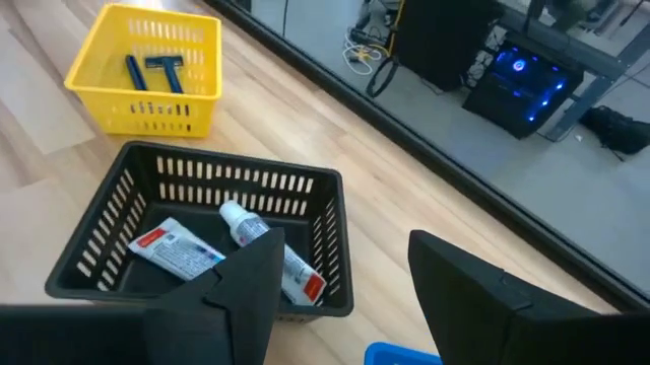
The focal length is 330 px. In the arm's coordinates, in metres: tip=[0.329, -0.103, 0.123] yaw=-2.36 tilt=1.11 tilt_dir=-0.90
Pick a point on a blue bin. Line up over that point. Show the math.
Blue bin: at (380, 350)
Spot straight below the gripper: (293, 358)
Gap right in the image ≈ 0.038 m
Gap up in the image ≈ -0.008 m (as if seen from straight overhead; perspective puts the point's pixel above the landing spot)
Image right, in the arm's axes = (cos(yaw), sin(yaw)) = (cos(-2.36), sin(-2.36)) = (-0.710, -0.704)
Image up, in the arm's axes = (-sin(yaw), cos(yaw)) = (0.704, -0.710)
Move = gap right × image right + gap up × image up = 0.038 × (-0.710, -0.704) + (-0.008) × (0.704, -0.710) = (-0.033, -0.021) m
Target = tip + move = (0.329, -0.103) + (-0.033, -0.021) = (0.296, -0.124) m
Distance to move = √((-0.033)² + (-0.021)²) = 0.039 m
Lined up to begin with (within 0.02 m)? 0.039 ≥ 0.02, so no
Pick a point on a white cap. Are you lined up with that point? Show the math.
White cap: at (231, 211)
Spot straight below the gripper: (293, 358)
Gap right in the image ≈ -0.056 m
Gap up in the image ≈ 0.094 m
Image right, in the arm's axes = (cos(yaw), sin(yaw)) = (cos(-2.36), sin(-2.36)) = (-0.710, -0.704)
Image up, in the arm's axes = (-sin(yaw), cos(yaw)) = (0.704, -0.710)
Move = gap right × image right + gap up × image up = -0.056 × (-0.710, -0.704) + 0.094 × (0.704, -0.710) = (0.106, -0.027) m
Target = tip + move = (0.329, -0.103) + (0.106, -0.027) = (0.435, -0.130) m
Distance to move = √(0.106² + (-0.027)²) = 0.109 m
Lined up (within 0.02 m)? 0.109 ≥ 0.02, so no
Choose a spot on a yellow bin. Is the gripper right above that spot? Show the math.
Yellow bin: at (134, 30)
Spot straight below the gripper: (293, 358)
Gap right in the image ≈ -0.196 m
Gap up in the image ≈ 0.299 m
Image right, in the arm's axes = (cos(yaw), sin(yaw)) = (cos(-2.36), sin(-2.36)) = (-0.710, -0.704)
Image up, in the arm's axes = (-sin(yaw), cos(yaw)) = (0.704, -0.710)
Move = gap right × image right + gap up × image up = -0.196 × (-0.710, -0.704) + 0.299 × (0.704, -0.710) = (0.350, -0.074) m
Target = tip + move = (0.329, -0.103) + (0.350, -0.074) = (0.679, -0.177) m
Distance to move = √(0.350² + (-0.074)²) = 0.358 m
Lined up (within 0.02 m)? 0.358 ≥ 0.02, so no
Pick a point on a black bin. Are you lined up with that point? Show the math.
Black bin: at (166, 181)
Spot straight below the gripper: (293, 358)
Gap right in the image ≈ -0.106 m
Gap up in the image ≈ 0.106 m
Image right, in the arm's axes = (cos(yaw), sin(yaw)) = (cos(-2.36), sin(-2.36)) = (-0.710, -0.704)
Image up, in the arm's axes = (-sin(yaw), cos(yaw)) = (0.704, -0.710)
Move = gap right × image right + gap up × image up = -0.106 × (-0.710, -0.704) + 0.106 × (0.704, -0.710) = (0.150, -0.001) m
Target = tip + move = (0.329, -0.103) + (0.150, -0.001) = (0.479, -0.104) m
Distance to move = √(0.150² + (-0.001)²) = 0.150 m
Lined up (within 0.02 m)? 0.150 ≥ 0.02, so no
